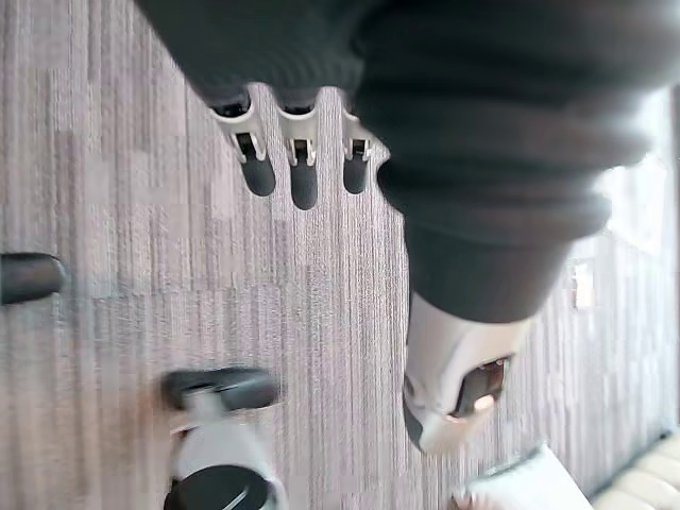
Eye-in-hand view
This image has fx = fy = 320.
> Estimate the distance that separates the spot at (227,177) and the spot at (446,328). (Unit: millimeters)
574 millimeters
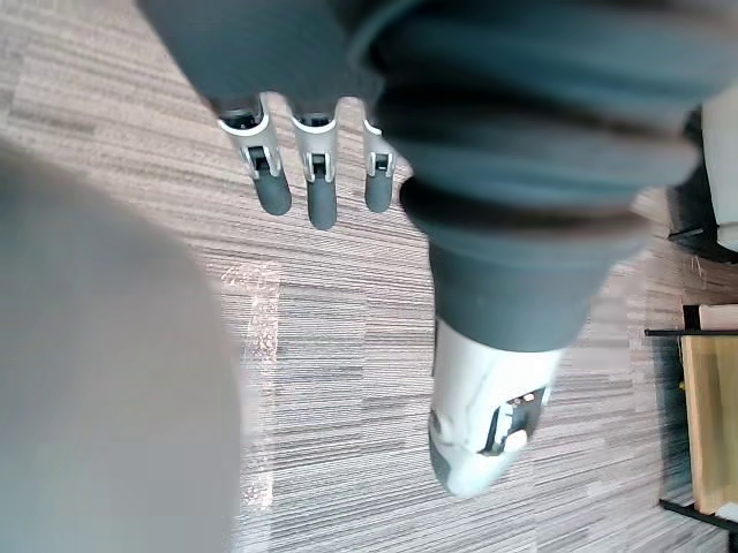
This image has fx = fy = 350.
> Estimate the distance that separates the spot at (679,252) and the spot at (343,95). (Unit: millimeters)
1756 millimeters
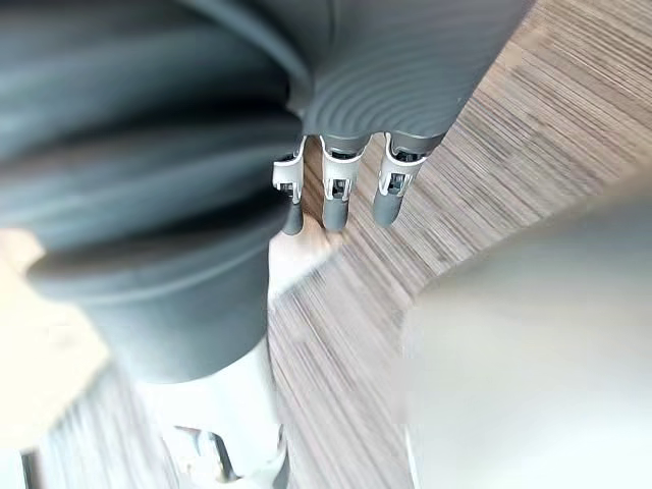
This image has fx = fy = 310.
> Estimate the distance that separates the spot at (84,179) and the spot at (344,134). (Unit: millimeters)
63 millimeters
